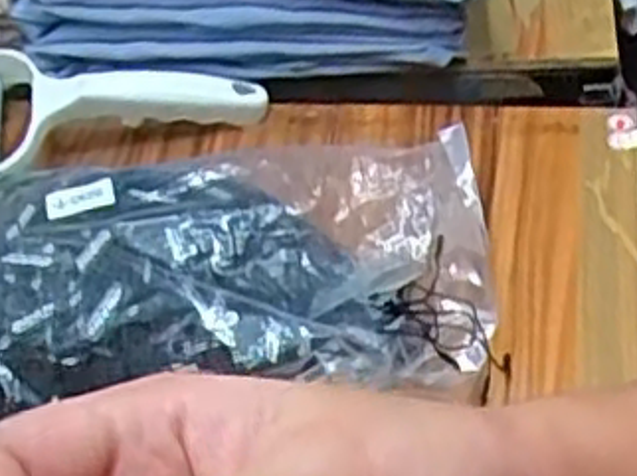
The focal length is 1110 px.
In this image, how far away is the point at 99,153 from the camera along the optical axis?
2.160ft

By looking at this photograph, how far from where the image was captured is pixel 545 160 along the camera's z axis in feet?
2.002

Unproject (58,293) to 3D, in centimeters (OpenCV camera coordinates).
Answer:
(-11.0, 2.4, 48.2)

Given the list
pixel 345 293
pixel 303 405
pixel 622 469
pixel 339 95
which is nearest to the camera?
pixel 303 405

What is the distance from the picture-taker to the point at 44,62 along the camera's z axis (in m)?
0.690

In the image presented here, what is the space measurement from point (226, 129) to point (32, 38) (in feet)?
0.436

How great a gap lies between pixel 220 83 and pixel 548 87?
196mm

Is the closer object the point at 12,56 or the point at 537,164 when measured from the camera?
the point at 537,164

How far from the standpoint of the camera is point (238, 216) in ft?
1.668

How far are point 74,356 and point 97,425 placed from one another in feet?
0.915

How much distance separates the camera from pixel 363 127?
651 mm

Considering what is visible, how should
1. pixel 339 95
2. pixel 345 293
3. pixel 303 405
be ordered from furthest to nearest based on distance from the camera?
1. pixel 339 95
2. pixel 345 293
3. pixel 303 405

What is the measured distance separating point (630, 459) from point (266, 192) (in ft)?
0.968

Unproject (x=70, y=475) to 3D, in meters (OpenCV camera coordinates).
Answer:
(-0.042, 0.040, 0.191)

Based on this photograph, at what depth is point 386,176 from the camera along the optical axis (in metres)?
0.534

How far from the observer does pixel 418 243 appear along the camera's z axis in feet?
1.703

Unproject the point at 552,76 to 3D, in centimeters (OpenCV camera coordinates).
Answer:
(14.0, -9.7, 65.7)

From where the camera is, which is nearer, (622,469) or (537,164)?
(622,469)

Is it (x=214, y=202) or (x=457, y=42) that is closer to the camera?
(x=214, y=202)

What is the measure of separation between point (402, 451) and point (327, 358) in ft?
0.898

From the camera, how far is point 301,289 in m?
0.500

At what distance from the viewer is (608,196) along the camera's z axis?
0.586 meters

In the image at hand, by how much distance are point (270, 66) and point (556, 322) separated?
0.803 ft
